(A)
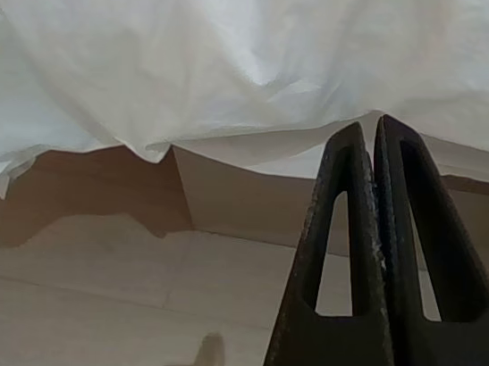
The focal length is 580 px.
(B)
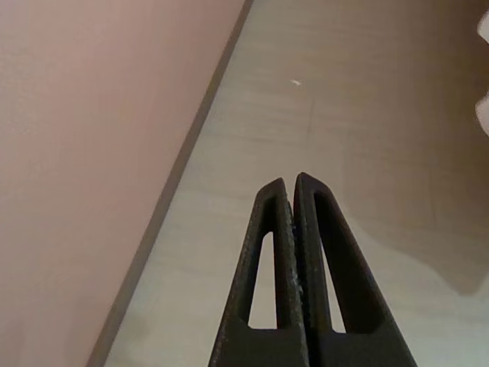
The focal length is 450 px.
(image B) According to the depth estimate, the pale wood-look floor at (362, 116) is 117.9 centimeters from the camera.
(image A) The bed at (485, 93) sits 37.2 centimeters from the camera.
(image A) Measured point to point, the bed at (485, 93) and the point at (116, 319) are 60.0 centimeters apart.
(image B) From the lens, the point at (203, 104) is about 111.9 centimeters away.
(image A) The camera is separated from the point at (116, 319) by 81.3 centimeters.
